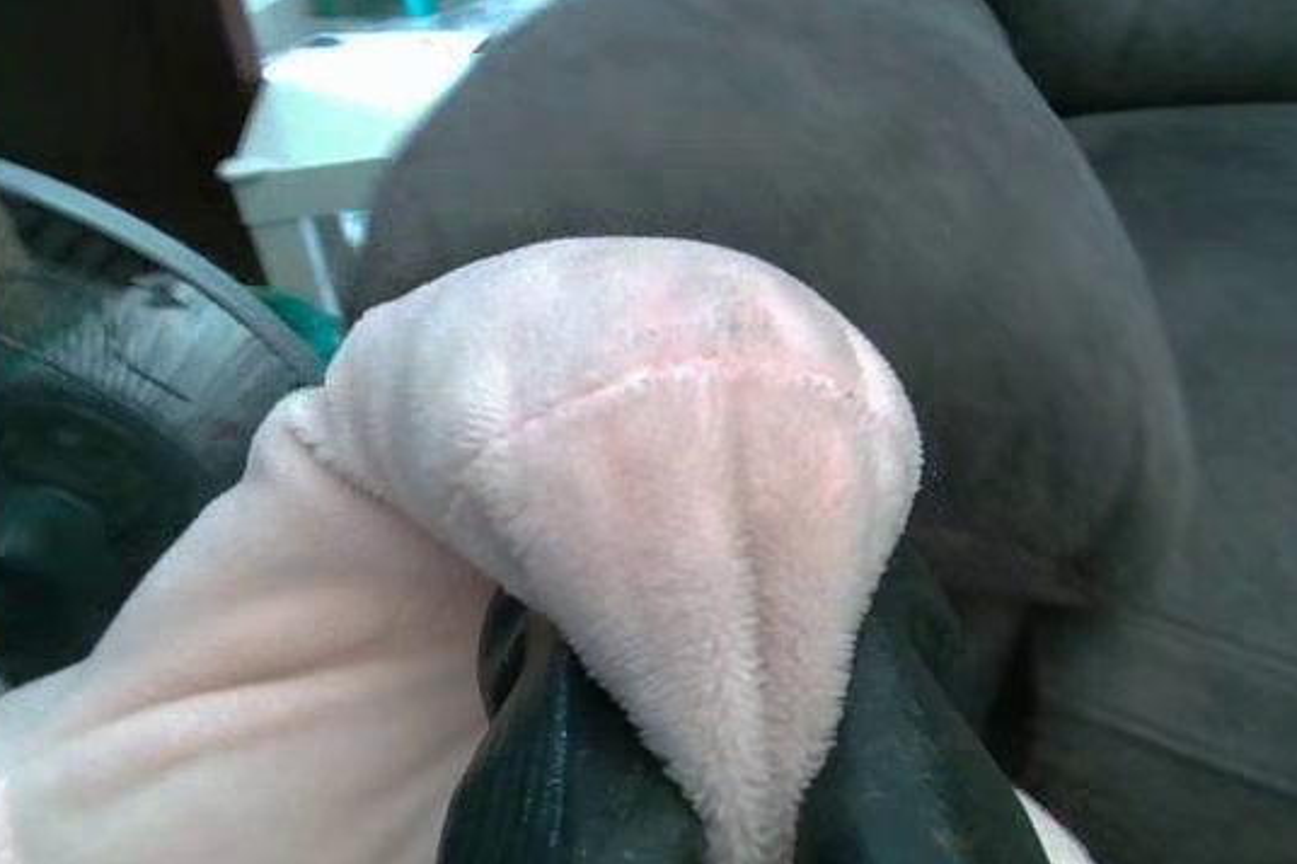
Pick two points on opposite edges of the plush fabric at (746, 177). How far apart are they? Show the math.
Actual size ~ 25.0 cm
Endpoints: (485, 53), (1175, 381)
Size in the image = sqrt((1175 - 485)**2 + (381 - 53)**2) = 764 px
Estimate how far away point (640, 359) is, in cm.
6.2
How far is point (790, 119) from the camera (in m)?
0.272
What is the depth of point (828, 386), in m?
0.064
